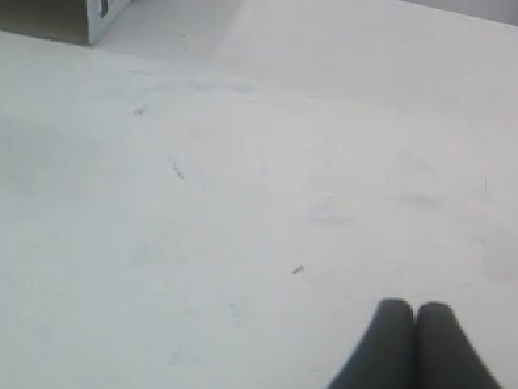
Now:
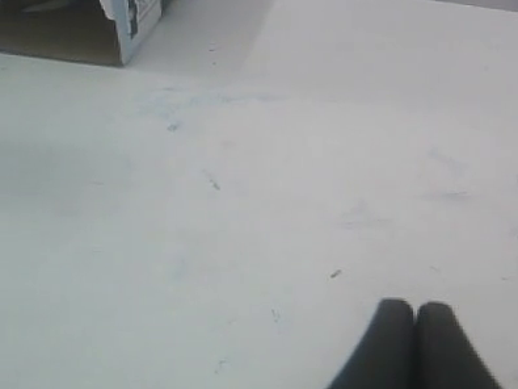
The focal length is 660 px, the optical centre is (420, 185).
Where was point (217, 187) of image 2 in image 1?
[182, 176]
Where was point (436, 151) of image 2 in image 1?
[406, 154]
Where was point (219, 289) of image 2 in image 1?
[179, 280]
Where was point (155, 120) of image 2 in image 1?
[121, 103]
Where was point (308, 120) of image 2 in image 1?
[280, 114]
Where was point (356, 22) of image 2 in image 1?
[333, 19]
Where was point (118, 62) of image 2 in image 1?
[86, 41]
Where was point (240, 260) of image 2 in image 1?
[202, 252]
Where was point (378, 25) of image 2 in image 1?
[355, 23]
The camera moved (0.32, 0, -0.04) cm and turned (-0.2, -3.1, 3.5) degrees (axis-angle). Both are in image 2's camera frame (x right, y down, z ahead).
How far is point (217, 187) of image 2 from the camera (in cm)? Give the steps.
Same point in image 1: (182, 176)
Lens distortion: small
Without the rotation = (182, 176) rotated by (0.2, 3.1, -3.5) degrees = (221, 187)
Shift in x = 221 - 217 = 4 px, too small to triangulate
Depth ≈ 40.3 cm
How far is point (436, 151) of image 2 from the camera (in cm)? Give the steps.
Same point in image 1: (406, 154)
Lens distortion: small
Without the rotation = (406, 154) rotated by (0.2, 3.1, -3.5) degrees = (440, 152)
Shift in x = 440 - 436 = 4 px, too small to triangulate
Depth ≈ 47.1 cm
